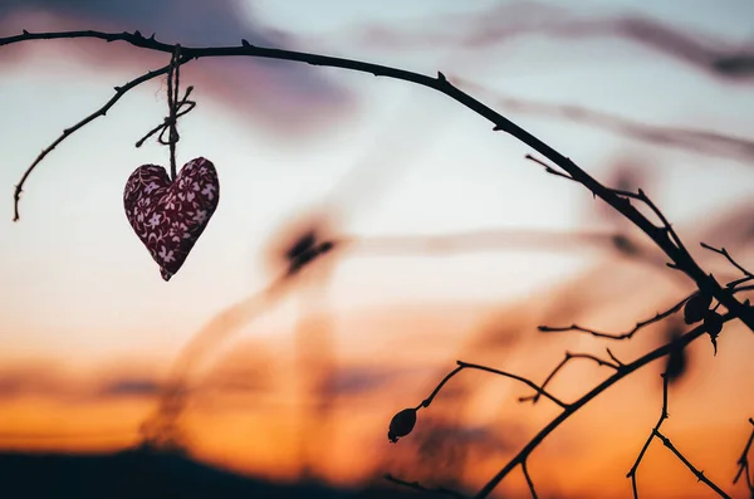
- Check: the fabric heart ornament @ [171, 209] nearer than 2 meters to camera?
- Yes
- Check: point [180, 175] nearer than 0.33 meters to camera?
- No
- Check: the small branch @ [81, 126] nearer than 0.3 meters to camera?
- No
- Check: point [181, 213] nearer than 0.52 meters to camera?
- No
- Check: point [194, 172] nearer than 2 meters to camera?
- Yes
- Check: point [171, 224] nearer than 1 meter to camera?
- Yes
